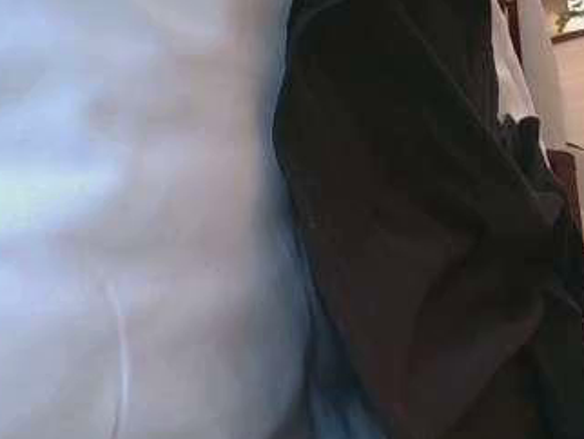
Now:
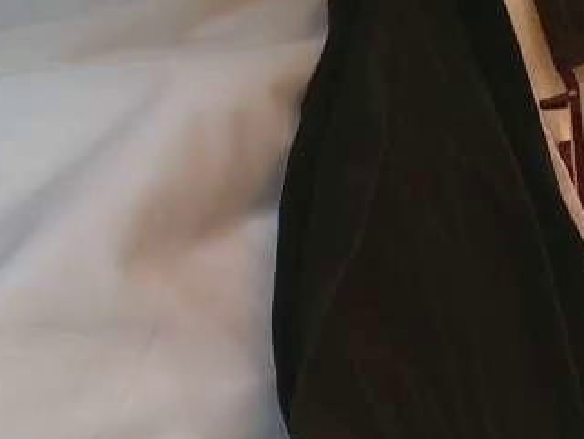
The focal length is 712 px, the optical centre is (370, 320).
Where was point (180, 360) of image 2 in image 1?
[69, 7]
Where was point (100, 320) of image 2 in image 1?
out of view
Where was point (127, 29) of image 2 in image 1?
out of view
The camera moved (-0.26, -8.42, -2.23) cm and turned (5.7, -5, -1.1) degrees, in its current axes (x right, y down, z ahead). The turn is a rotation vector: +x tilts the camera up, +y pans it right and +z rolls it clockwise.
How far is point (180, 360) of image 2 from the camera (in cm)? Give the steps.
Match in image 1: (69, 7)
Lens distortion: small
Corrected for the turn = (69, 7) rotated by (-5.7, 5, 1.1) degrees = (154, 92)
Parallax in y = 92 − 360 = -268 px
Pixels from centre = 92 − 320 = -228 px
Depth = (focal length × move down − pixels from centre × move ahead) / parallax = (712 × (-8.42) − (-228) × (-2.23)) / (-268) = (-5995.04 − 508.44) / (-268) = -6503.48 / (-268) = 24.3 cm
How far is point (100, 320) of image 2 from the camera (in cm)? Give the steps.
Match in image 1: out of view, so can't triangulate
Estimated depth ≈ 22.9 cm
